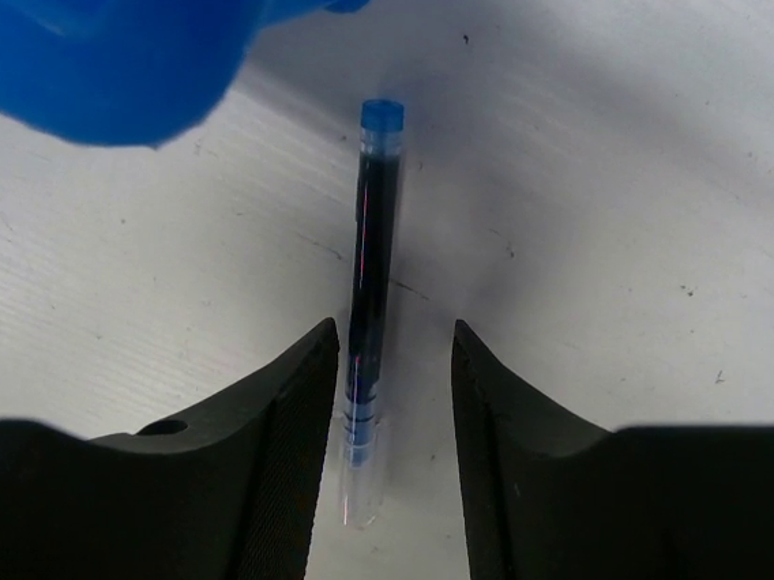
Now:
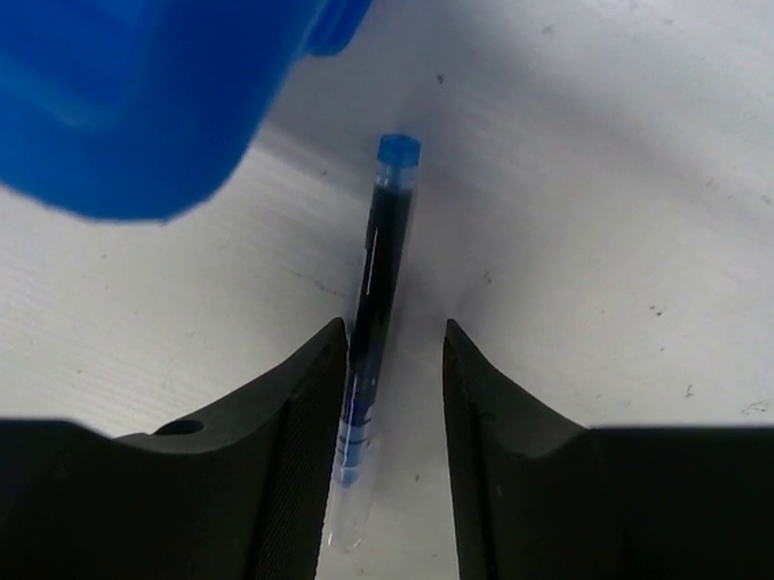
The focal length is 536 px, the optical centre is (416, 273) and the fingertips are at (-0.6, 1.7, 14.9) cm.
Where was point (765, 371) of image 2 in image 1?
out of view
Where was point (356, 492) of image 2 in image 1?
[367, 471]
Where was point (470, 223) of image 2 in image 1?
[492, 194]
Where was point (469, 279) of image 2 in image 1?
[489, 252]
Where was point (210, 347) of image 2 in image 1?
[225, 317]
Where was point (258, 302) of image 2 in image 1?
[273, 271]
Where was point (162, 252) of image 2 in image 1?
[179, 218]
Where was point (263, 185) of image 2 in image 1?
[279, 149]
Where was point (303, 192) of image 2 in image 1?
[320, 158]
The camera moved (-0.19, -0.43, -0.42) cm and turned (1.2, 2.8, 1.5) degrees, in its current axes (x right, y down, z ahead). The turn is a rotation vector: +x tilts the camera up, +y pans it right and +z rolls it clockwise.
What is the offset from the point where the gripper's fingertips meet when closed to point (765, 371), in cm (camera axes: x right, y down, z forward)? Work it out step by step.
Same point in image 1: out of view, so can't triangulate
Depth ≈ 15.0 cm
Right of the camera = (x − centre x) × depth ÷ focal length = (765 − 416) × 15.0 ÷ 536 = 9.8 cm
Down from the camera = (y − centre y) × depth ÷ focal length = (371 − 273) × 15.0 ÷ 536 = 2.7 cm
Offset = (right, down, depth) − fingertips = (9.8, 2.7, 15.0) − (-0.6, 1.7, 14.9) = (10.4, 1.0, 0.1) cm
Between the fingers? no
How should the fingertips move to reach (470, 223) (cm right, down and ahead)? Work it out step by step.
Same point in image 1: (492, 194)
Lens distortion: small
With the camera's turn undone = (492, 194) rotated by (-1.2, -2.8, -1.5) degrees = (463, 204)
Disparity in y = 204 − 223 = -19 px
Pixels from centre = 204 − 273 = -69 px
Depth = (focal length × move down − pixels from centre × move ahead) ÷ disparity = (536 × (-0.43) − (-69) × (-0.42)) ÷ (-19) = (-230.48 − 28.98) ÷ (-19) = -259.46 ÷ (-19) = 13.7 cm
Right of the camera = (x − centre x) × depth ÷ focal length = (470 − 416) × 13.7 ÷ 536 = 1.4 cm
Down from the camera = (y − centre y) × depth ÷ focal length = (223 − 273) × 13.7 ÷ 536 = -1.3 cm
Offset = (right, down, depth) − fingertips = (1.4, -1.3, 13.7) − (-0.6, 1.7, 14.9) = (2.0, -3.0, -1.2) cm
Between the fingers? no
